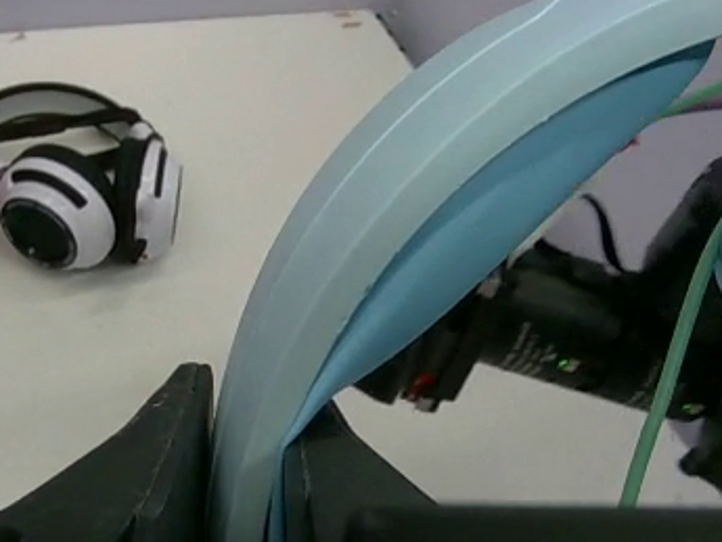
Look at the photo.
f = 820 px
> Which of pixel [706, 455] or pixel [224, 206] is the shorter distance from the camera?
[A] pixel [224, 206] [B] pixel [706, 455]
B
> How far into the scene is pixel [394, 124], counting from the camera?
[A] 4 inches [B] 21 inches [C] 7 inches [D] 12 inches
A
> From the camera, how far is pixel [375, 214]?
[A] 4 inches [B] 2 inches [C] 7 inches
A
